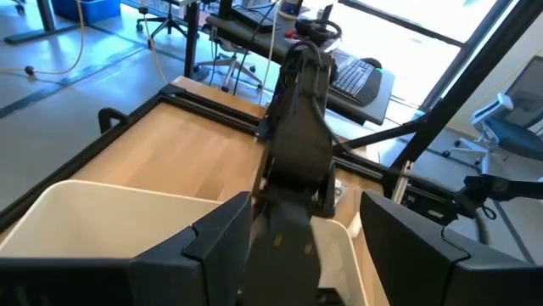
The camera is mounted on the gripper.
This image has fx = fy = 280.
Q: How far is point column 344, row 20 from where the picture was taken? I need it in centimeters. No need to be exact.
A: Roughly 315 cm from the viewpoint.
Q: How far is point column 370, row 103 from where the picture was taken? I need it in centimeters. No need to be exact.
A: Roughly 105 cm from the viewpoint.
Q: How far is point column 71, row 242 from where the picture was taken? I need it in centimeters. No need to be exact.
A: Roughly 34 cm from the viewpoint.
